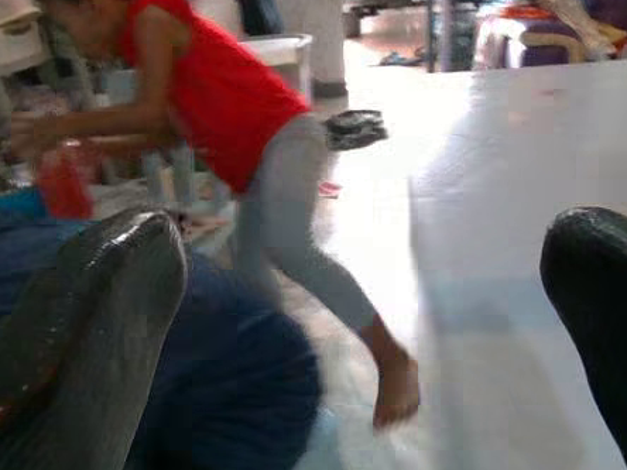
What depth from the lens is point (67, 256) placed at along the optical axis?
0.08m

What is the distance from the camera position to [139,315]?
0.273 ft

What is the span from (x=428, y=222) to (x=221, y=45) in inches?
26.99

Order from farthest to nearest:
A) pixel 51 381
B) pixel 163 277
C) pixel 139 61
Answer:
pixel 139 61 → pixel 163 277 → pixel 51 381

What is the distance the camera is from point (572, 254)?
0.302ft

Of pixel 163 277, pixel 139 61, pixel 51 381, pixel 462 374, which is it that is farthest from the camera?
pixel 139 61

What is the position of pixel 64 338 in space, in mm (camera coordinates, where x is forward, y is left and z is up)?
(63, 27, -11)

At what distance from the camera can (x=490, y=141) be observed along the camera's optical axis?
506mm

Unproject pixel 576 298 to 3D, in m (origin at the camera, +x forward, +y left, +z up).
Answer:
(0.091, -0.042, -0.010)

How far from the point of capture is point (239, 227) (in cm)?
112.0

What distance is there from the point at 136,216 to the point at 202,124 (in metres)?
0.92

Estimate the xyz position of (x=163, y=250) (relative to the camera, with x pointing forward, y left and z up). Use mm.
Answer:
(93, 24, -2)

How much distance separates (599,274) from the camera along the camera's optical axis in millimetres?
85

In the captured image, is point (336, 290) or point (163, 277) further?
point (336, 290)

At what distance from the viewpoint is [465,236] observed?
1.172ft

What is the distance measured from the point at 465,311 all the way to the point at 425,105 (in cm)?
38.5

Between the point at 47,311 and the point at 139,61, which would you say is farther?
the point at 139,61

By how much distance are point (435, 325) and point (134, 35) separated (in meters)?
0.84

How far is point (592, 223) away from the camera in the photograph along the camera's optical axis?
88mm

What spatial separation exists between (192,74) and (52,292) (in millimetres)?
935

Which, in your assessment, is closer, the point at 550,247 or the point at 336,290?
the point at 550,247

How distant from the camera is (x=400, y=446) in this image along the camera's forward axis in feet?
3.64
